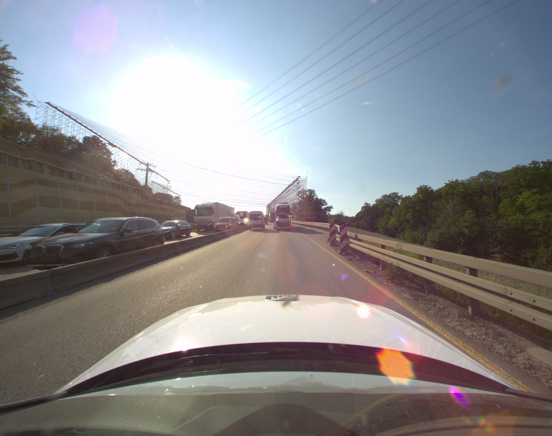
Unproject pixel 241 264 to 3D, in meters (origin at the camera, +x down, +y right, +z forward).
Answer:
(1.63, -1.33, 7.18)

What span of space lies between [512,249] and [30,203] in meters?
96.5

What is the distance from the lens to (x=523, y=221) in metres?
39.4

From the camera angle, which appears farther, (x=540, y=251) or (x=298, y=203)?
(x=298, y=203)

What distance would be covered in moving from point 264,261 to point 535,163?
119 m

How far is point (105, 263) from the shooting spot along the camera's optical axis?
577cm

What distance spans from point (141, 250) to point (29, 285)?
3219mm

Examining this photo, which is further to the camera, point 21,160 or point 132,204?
point 132,204

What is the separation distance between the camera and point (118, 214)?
68.8 meters

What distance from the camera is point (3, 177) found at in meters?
38.9

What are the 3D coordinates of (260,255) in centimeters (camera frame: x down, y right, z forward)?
(159, -81, 864)

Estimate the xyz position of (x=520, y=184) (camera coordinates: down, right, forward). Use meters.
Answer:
(-11.76, 87.70, 75.24)

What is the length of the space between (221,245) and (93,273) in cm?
705

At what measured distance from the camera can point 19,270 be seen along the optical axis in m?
6.59

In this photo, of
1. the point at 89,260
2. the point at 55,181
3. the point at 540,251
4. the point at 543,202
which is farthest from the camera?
the point at 543,202

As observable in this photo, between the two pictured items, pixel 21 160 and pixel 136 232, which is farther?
pixel 21 160

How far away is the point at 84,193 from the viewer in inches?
2230

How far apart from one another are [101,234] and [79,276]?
8.35 ft

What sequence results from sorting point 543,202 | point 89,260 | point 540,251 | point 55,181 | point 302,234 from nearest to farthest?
1. point 89,260
2. point 302,234
3. point 540,251
4. point 55,181
5. point 543,202

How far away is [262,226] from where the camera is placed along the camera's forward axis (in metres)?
27.1

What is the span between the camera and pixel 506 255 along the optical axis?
41.7m

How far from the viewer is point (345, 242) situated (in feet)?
29.6

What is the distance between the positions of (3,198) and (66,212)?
40.4 feet
